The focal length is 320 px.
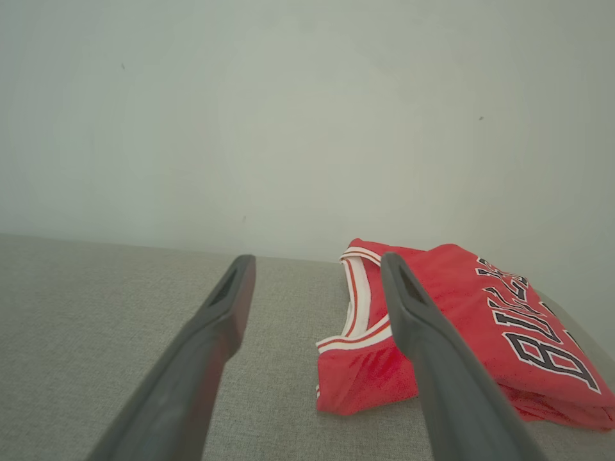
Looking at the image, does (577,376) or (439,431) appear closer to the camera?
(439,431)

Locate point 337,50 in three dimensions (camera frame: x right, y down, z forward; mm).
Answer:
(46, -273, 492)

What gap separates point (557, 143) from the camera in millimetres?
491

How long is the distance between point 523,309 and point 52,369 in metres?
0.387

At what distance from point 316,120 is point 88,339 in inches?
16.85

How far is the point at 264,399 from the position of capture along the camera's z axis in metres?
0.226

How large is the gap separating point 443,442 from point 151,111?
0.623m

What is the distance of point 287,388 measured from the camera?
0.235 meters

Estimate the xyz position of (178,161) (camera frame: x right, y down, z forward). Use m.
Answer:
(-0.226, -0.120, 0.577)

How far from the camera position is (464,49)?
469 millimetres

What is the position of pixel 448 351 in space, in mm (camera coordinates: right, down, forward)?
(33, 29, 70)

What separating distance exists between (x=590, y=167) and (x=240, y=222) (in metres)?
0.616

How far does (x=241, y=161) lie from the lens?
56.5 centimetres

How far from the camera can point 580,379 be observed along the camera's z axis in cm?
19.6

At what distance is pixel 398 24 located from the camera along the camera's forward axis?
0.471 metres

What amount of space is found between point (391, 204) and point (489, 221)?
0.180 m

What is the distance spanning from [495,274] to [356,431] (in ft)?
0.650

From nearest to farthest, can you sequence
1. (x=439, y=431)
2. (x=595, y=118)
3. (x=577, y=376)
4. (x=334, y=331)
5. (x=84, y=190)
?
(x=439, y=431), (x=577, y=376), (x=334, y=331), (x=595, y=118), (x=84, y=190)

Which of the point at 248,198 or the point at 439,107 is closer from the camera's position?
the point at 439,107

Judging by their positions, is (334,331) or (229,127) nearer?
(334,331)

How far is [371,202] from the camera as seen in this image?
1.841 ft

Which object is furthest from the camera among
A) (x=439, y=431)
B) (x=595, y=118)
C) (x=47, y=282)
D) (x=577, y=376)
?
(x=595, y=118)

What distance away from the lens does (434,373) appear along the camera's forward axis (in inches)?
2.67
